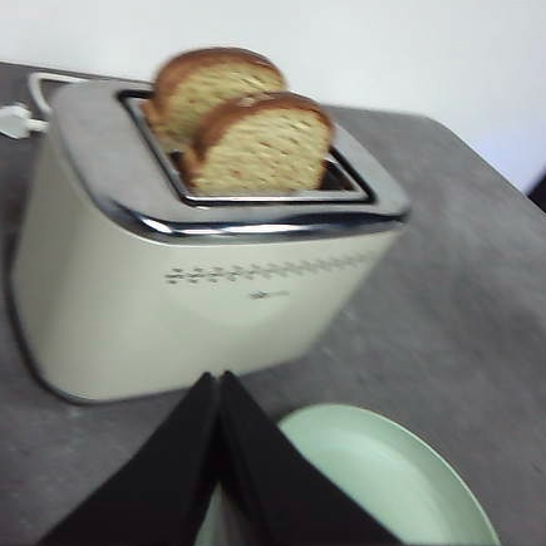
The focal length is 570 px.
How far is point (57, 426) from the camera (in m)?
0.390
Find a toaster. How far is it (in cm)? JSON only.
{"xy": [149, 284], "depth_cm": 31.8}
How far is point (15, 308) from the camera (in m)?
0.447
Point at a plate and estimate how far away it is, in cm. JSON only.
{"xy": [378, 462], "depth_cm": 46.3}
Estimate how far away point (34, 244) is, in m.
0.385
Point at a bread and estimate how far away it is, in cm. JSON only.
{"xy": [264, 142], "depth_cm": 35.1}
